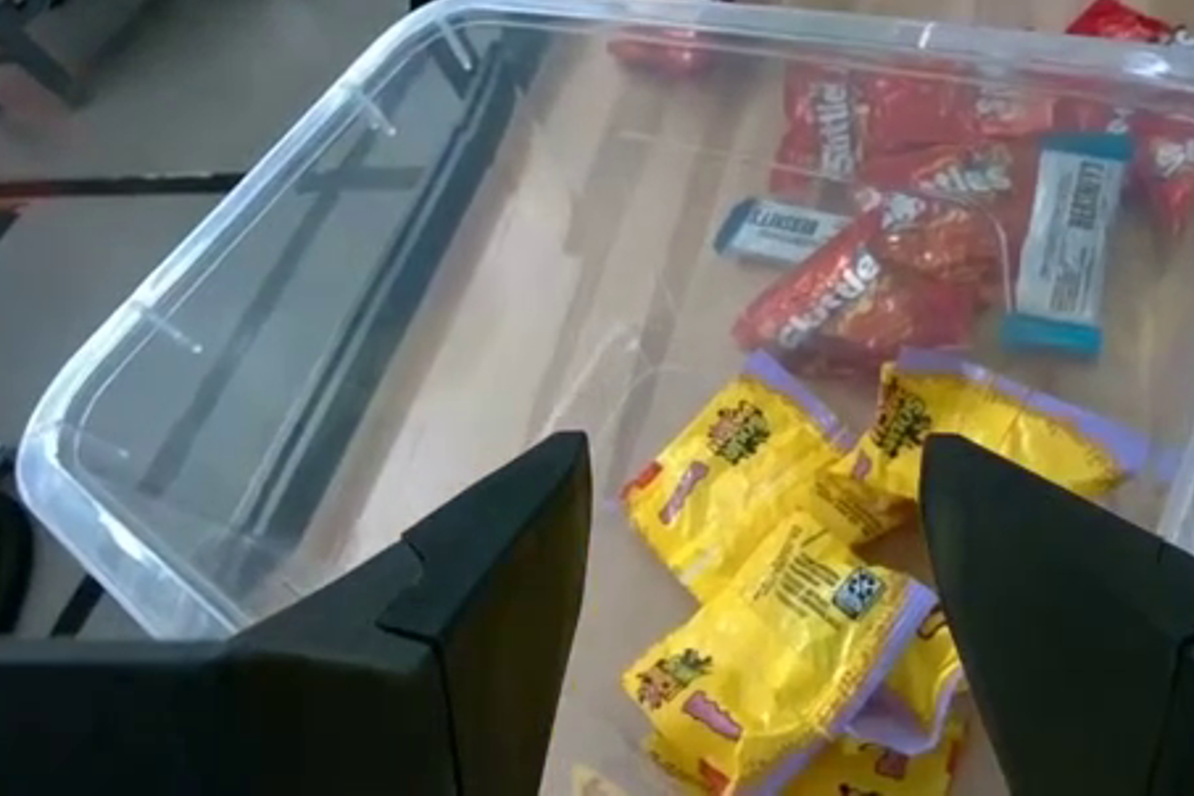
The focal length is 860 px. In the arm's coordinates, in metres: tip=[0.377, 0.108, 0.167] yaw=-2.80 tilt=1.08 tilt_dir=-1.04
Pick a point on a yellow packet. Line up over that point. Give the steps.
Yellow packet: at (763, 676)
Where the gripper would land: (926, 751)
Error right in the picture ≈ -0.035 m
Error up in the picture ≈ 0.017 m
Picture right, in the arm's axes = (cos(yaw), sin(yaw)) = (cos(-2.80), sin(-2.80)) = (-0.942, -0.335)
Picture up, in the arm's axes = (-sin(yaw), cos(yaw)) = (0.335, -0.942)
Move = error right × picture right + error up × picture up = -0.035 × (-0.942, -0.335) + 0.017 × (0.335, -0.942) = (0.039, -0.004) m
Target = tip + move = (0.377, 0.108) + (0.039, -0.004) = (0.416, 0.104) m
Length of the move = √(0.039² + (-0.004)²) = 0.039 m
Lined up already (within 0.02 m)? 0.039 ≥ 0.02, so no
